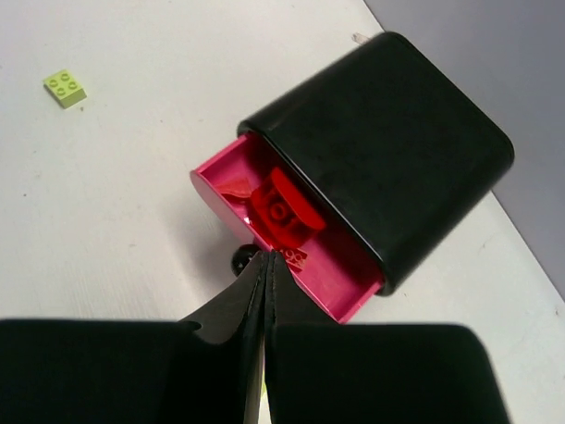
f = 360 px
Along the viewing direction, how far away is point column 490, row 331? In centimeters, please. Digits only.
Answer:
46.6
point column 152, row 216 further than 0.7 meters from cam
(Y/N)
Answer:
N
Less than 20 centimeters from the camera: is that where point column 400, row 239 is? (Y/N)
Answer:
N
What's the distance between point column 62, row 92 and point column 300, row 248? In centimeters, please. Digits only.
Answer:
37.5
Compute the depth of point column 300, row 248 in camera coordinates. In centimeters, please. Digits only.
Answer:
31.6
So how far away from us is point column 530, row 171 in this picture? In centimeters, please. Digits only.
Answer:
48.5
